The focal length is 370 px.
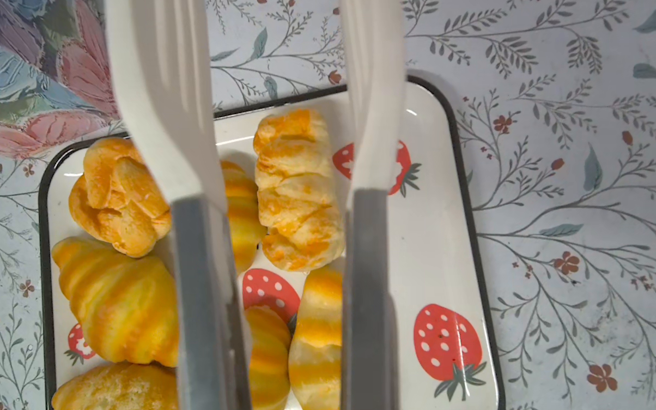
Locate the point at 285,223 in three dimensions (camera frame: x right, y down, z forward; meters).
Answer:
(-0.031, 0.012, 0.254)

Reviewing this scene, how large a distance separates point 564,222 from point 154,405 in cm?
32.2

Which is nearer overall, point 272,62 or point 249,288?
point 249,288

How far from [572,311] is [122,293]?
321 millimetres

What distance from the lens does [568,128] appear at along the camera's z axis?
0.29 meters

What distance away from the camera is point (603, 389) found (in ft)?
0.86

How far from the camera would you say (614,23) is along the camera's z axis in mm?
299

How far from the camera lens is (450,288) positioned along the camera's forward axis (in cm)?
27.6

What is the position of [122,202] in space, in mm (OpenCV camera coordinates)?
(-158, -1, 268)

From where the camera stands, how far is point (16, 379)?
298 millimetres

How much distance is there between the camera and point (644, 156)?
283 mm

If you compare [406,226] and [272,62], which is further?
[272,62]

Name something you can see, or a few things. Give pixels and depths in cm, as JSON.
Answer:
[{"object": "strawberry tray", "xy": [437, 242], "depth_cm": 28.2}]

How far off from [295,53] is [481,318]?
0.805ft

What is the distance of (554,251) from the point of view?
10.97 inches

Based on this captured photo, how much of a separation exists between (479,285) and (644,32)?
21.7cm

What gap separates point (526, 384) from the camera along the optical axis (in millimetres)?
267
